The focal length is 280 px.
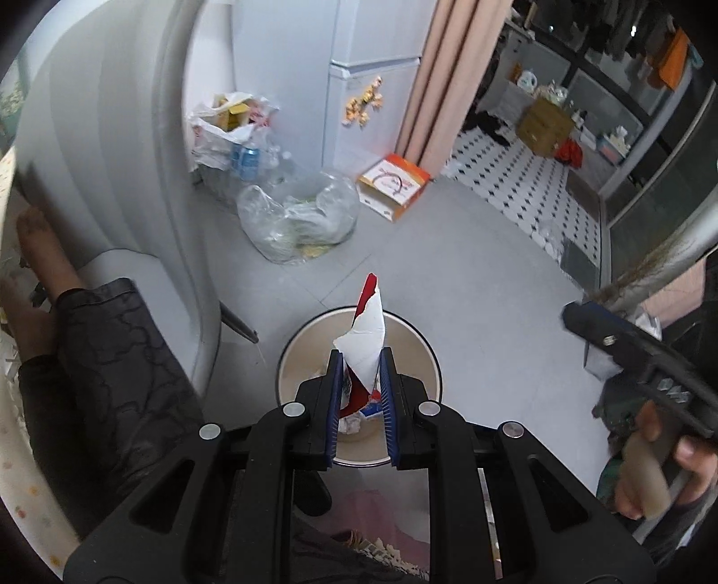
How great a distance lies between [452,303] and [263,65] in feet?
3.466

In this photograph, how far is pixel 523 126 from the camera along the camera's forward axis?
1.742m

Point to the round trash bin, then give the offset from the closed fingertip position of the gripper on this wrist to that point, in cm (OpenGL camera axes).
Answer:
[292,359], offset (-9.8, -7.2, -26.2)

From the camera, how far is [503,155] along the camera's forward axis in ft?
5.076

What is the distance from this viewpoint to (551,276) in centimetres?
109.3

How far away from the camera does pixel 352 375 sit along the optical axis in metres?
0.119

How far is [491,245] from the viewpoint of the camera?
1.108m

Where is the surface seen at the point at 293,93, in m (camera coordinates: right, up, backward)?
(-0.201, 0.600, -0.682)

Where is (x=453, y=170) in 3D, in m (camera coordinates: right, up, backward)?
(0.507, 0.629, -1.323)

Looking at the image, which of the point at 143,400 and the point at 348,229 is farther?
the point at 348,229

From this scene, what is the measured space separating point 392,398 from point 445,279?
3.125 feet

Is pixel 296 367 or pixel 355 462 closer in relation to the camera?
pixel 355 462

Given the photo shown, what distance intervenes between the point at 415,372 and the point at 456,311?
544 mm

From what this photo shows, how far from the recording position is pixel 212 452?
5.4 cm

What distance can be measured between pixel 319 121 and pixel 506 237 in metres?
0.956

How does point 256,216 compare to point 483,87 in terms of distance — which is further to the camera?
point 483,87

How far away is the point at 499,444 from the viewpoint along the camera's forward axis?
2.38 inches

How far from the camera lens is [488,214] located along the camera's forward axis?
1.203m
